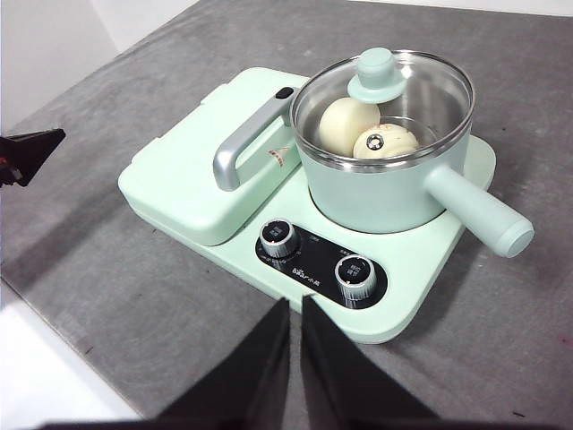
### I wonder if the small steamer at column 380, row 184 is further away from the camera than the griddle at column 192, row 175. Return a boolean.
false

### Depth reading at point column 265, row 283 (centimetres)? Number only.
36

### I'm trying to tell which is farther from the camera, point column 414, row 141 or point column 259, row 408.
point column 414, row 141

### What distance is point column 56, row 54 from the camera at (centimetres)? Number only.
128

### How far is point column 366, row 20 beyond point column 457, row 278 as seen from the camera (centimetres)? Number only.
37

